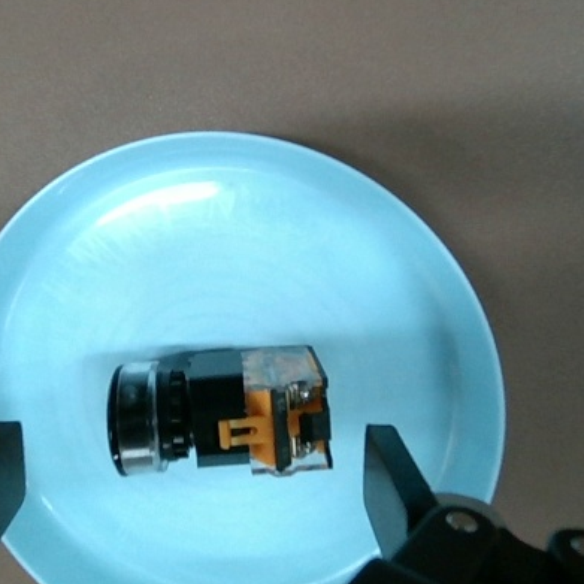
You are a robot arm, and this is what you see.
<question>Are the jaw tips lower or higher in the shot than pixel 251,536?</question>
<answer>Higher</answer>
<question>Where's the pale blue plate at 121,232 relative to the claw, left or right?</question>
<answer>Left</answer>
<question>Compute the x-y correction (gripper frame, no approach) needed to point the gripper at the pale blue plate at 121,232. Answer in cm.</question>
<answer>2.7 centimeters to the left; 6.1 centimeters up</answer>
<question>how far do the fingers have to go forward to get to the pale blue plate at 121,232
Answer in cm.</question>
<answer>3.8 centimeters</answer>
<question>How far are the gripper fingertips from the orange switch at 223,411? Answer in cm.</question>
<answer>1.5 centimeters</answer>
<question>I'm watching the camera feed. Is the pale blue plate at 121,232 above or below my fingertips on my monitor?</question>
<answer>Above</answer>
